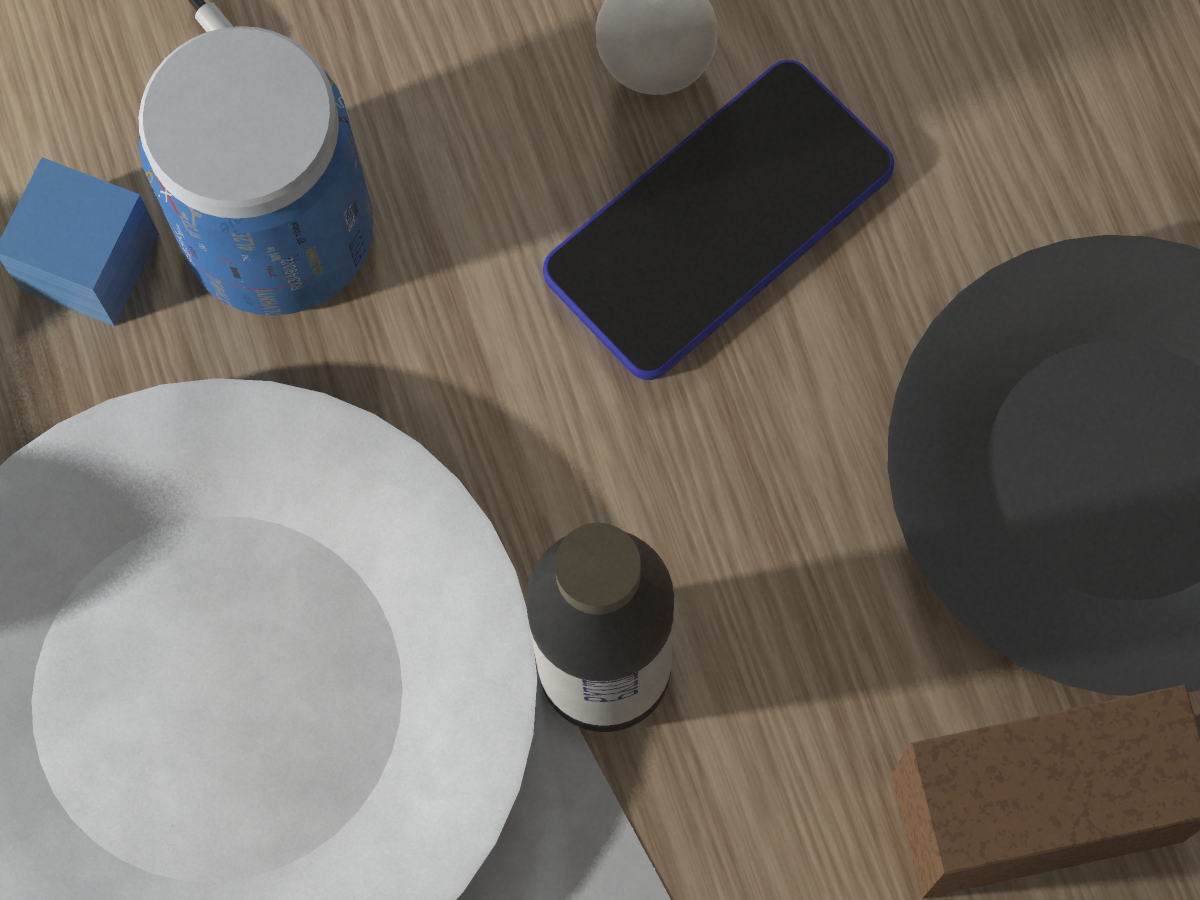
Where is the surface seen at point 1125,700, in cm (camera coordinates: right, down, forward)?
(20.0, 9.5, 97.7)

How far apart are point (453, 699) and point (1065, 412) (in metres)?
0.28

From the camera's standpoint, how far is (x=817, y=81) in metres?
1.13

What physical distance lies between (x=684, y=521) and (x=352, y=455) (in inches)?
5.58

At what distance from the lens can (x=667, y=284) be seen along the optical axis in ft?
3.61

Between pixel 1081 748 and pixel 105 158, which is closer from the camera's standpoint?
pixel 1081 748

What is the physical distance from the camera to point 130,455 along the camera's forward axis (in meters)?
1.08

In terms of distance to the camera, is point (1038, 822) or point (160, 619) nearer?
point (1038, 822)

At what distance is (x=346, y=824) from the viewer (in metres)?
1.04

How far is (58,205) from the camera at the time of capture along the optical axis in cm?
107.5

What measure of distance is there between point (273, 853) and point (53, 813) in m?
0.09

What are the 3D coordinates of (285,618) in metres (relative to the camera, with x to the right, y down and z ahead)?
(-0.130, 0.070, 1.065)

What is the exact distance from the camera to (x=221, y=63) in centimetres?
100.9

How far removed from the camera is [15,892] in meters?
1.02

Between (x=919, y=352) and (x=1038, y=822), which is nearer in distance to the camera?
(x=1038, y=822)

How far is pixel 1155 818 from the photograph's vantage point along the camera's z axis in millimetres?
964

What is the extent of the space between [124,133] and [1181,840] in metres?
0.54
